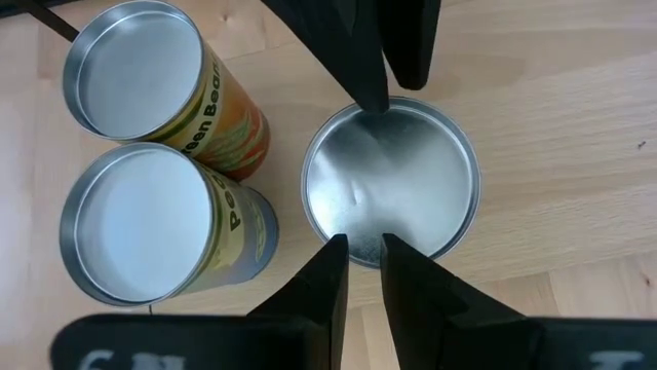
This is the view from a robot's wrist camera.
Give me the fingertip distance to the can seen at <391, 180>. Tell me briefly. The can seen at <391, 180> sits 0.032 m from the gripper's fingertips.
